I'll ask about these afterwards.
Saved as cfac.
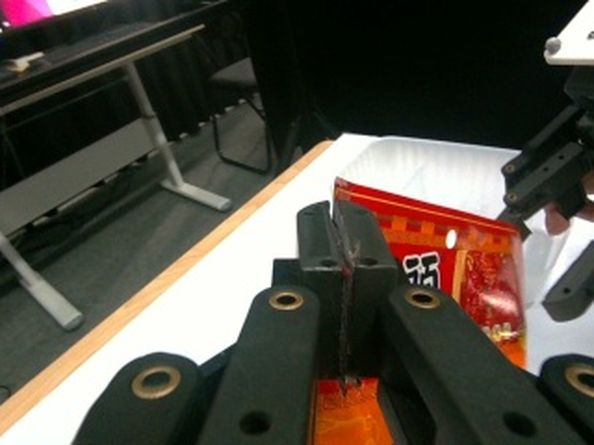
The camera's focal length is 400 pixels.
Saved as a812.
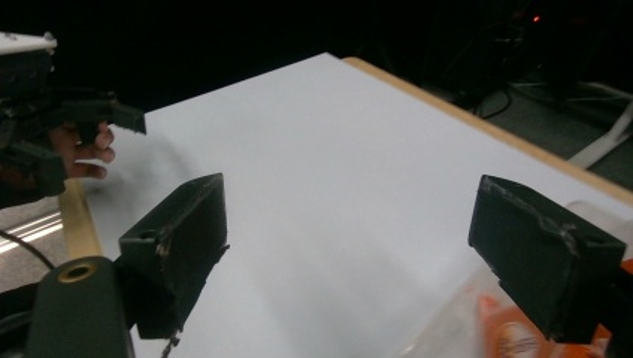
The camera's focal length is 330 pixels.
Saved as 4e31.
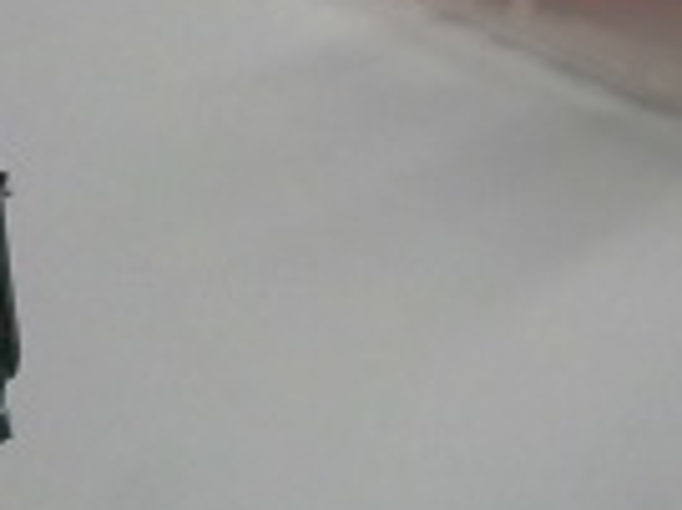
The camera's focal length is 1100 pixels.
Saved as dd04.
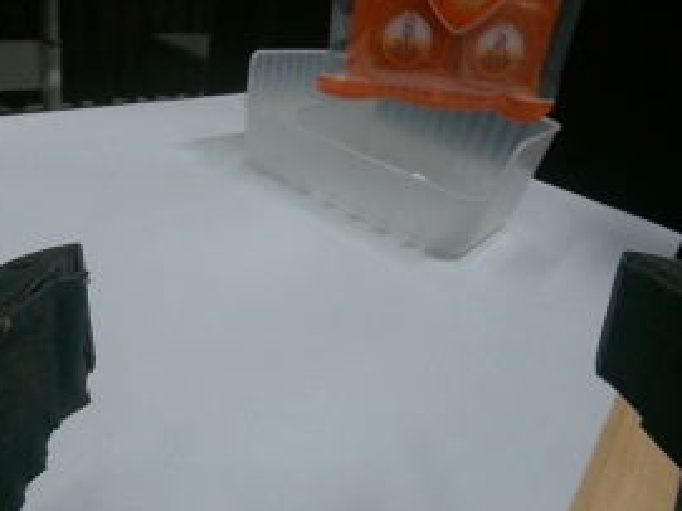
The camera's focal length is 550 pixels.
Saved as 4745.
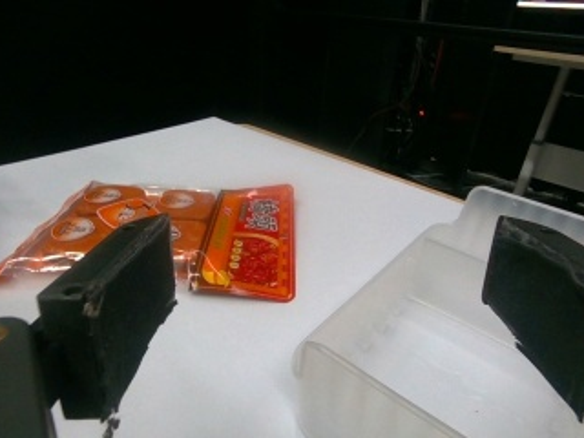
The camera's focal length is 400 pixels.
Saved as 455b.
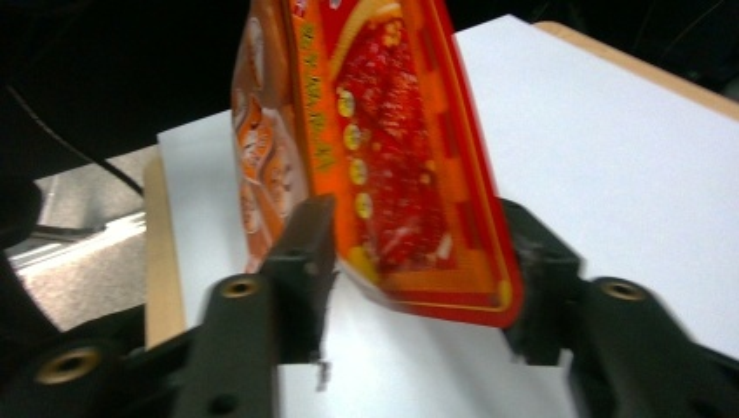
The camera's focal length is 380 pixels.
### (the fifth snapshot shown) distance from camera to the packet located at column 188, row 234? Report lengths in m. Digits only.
0.37

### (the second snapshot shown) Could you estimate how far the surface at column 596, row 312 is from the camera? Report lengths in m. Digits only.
0.07

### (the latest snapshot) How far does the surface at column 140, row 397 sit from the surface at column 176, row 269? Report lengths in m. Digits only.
0.28

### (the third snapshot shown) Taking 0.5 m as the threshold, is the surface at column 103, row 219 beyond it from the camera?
No.

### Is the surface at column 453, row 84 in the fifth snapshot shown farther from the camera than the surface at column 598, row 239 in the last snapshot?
Yes.

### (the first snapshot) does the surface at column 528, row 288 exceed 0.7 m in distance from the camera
No.

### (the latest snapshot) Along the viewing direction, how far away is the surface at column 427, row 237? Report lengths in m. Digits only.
0.11

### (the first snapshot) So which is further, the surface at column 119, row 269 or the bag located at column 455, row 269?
surface at column 119, row 269

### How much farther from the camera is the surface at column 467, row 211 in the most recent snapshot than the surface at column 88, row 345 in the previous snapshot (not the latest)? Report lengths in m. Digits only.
0.02

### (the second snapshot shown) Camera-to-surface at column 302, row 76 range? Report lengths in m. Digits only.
0.62

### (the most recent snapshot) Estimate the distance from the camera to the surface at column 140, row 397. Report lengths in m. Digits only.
0.07

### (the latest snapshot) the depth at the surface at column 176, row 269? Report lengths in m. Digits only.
0.32

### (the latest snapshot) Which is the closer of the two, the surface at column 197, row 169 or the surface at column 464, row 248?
surface at column 464, row 248

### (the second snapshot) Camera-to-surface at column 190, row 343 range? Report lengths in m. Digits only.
0.27

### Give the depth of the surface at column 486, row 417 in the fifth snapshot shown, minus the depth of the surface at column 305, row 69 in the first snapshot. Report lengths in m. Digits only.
-1.14

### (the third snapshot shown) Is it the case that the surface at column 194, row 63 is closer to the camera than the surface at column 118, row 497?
No.

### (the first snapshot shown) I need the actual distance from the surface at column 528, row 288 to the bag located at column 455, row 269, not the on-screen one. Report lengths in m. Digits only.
0.27

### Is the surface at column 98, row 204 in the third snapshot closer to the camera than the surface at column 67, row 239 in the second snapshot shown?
Yes.

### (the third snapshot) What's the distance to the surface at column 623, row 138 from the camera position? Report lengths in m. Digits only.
0.36

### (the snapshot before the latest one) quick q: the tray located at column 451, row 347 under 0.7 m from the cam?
Yes.

